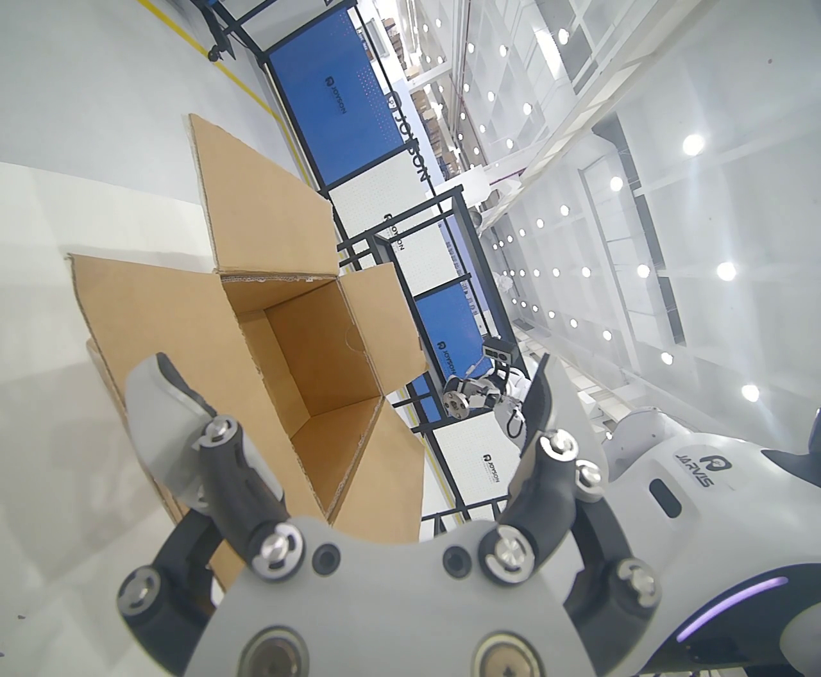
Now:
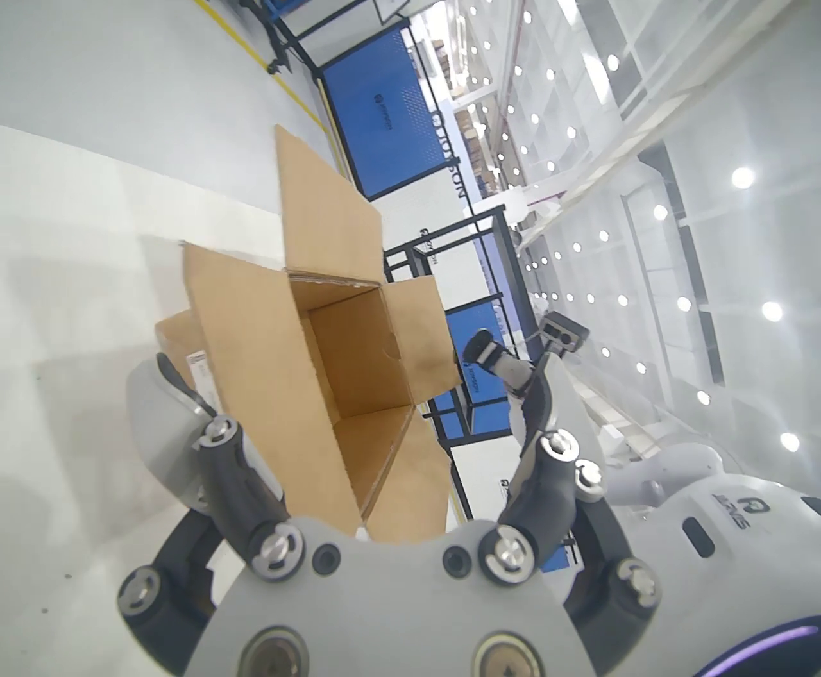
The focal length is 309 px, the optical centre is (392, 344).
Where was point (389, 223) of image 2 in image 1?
[350, 211]
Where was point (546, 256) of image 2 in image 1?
[511, 234]
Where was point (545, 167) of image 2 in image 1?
[504, 144]
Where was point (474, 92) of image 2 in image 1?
[429, 71]
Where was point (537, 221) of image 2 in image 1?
[500, 200]
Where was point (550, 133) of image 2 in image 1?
[507, 110]
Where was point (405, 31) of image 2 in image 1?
[352, 10]
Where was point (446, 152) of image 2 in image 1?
[404, 135]
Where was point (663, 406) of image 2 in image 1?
[630, 369]
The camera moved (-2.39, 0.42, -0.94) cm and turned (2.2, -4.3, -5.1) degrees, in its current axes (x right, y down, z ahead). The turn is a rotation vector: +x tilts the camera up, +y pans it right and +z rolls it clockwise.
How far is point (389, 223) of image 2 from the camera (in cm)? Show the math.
Match in image 1: (350, 211)
Lens distortion: small
Corrected for the turn = (350, 211) rotated by (-2.2, 4.3, 5.1) degrees = (385, 223)
Shift in x = 385 - 389 = -4 px, too small to triangulate
Depth ≈ 321.0 cm
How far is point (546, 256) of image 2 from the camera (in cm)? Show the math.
Match in image 1: (511, 234)
Lens distortion: small
Corrected for the turn = (511, 234) rotated by (-2.2, 4.3, 5.1) degrees = (546, 256)
Shift in x = 546 - 546 = 0 px, too small to triangulate
Depth ≈ 647.6 cm
